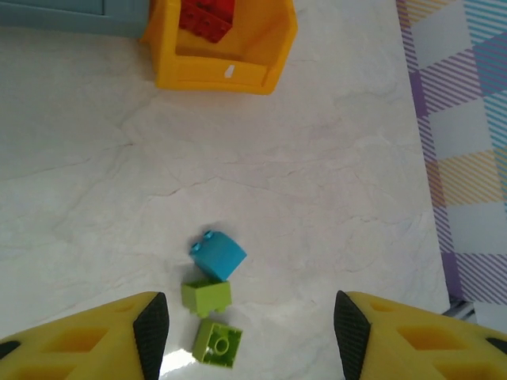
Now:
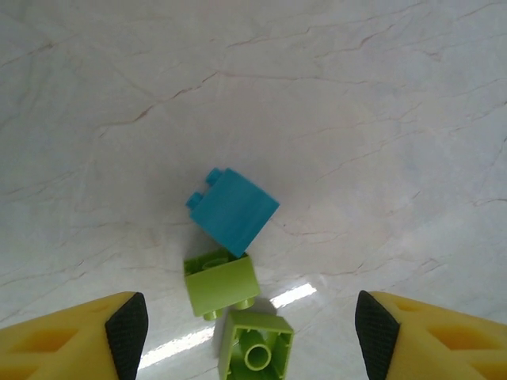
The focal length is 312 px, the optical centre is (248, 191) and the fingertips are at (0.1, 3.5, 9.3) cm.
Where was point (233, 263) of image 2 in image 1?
[220, 285]
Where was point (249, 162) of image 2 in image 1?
[224, 229]
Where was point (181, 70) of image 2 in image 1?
[198, 171]
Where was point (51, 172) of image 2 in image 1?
[115, 217]
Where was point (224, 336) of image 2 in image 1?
[199, 333]
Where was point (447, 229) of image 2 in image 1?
[321, 284]
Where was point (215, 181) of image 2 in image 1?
[209, 236]
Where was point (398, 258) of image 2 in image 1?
[296, 297]
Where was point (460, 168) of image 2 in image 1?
[329, 249]
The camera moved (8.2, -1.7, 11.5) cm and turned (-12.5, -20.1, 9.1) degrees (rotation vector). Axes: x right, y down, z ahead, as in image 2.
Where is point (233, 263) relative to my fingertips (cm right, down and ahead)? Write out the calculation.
Same point in image 1: (220, 285)
Lens distortion: small
Corrected for the turn = (220, 285) rotated by (12.5, 20.1, -9.1) degrees = (340, 210)
Shift in x = 340 - 233 = 107 px
Pixels from centre = 340 - 248 = 92 px
Depth = (focal length * move right - pixels from centre * move ahead) / shift = (312 * 8.2 - 92 * 11.5) / 107 = (2558.4 - 1058) / 107 = 1500.4 / 107 = 14.0 cm
Right of the camera = (x - centre x) * depth / focal length = (233 - 248) * 14.0 / 312 = -0.7 cm
Down from the camera = (y - centre y) * depth / focal length = (263 - 191) * 14.0 / 312 = 3.2 cm
From the fingertips = (right, down, depth) - fingertips = (-0.7, 3.2, 14.0) - (0.1, 3.5, 9.3) = (-0.8, -0.3, 4.7) cm
Between the fingers? no
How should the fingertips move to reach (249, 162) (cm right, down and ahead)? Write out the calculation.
Same point in image 1: (224, 229)
Lens distortion: small
Corrected for the turn = (224, 229) rotated by (12.5, 20.1, -9.1) degrees = (337, 155)
Shift in x = 337 - 249 = 88 px
Pixels from centre = 337 - 248 = 89 px
Depth = (focal length * move right - pixels from centre * move ahead) / shift = (312 * 8.2 - 89 * 11.5) / 88 = (2558.4 - 1023.5) / 88 = 1534.9 / 88 = 17.4 cm
Right of the camera = (x - centre x) * depth / focal length = (249 - 248) * 17.4 / 312 = 0.1 cm
Down from the camera = (y - centre y) * depth / focal length = (162 - 191) * 17.4 / 312 = -1.6 cm
From the fingertips = (right, down, depth) - fingertips = (0.1, -1.6, 17.4) - (0.1, 3.5, 9.3) = (0.0, -5.1, 8.1) cm
Between the fingers? no
